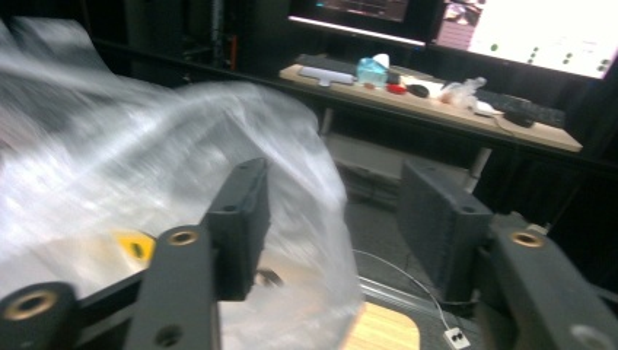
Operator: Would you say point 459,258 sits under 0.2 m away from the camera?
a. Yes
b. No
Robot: a. Yes
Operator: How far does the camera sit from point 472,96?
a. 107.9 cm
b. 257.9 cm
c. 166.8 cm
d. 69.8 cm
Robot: a. 107.9 cm
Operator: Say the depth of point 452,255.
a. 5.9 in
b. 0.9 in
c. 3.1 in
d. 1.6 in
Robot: c. 3.1 in
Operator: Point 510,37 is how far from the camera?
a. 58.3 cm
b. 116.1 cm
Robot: b. 116.1 cm
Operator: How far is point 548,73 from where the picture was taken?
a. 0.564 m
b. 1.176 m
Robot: b. 1.176 m
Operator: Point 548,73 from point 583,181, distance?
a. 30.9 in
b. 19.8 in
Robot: b. 19.8 in
